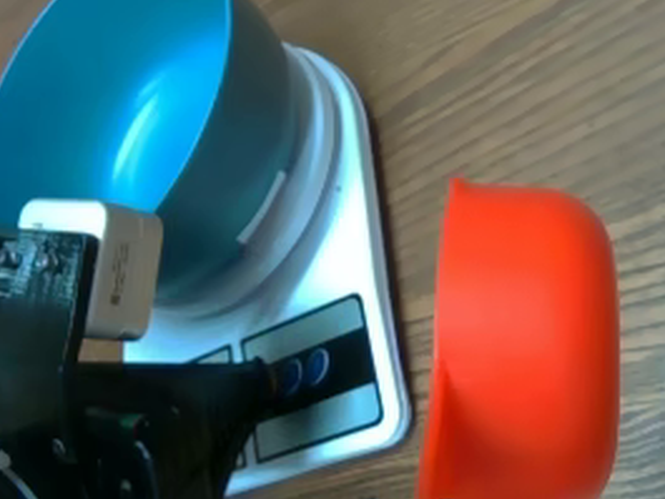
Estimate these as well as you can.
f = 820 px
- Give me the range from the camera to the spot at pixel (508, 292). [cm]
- Close to 10.8 cm.
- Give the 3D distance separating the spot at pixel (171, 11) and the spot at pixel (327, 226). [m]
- roughly 0.134 m
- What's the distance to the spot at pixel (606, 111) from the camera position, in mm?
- Maybe 321 mm.
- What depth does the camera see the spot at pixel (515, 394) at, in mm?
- 106 mm, roughly.
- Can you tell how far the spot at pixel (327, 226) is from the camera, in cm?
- Around 36.6 cm.
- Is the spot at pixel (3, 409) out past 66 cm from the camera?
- No.
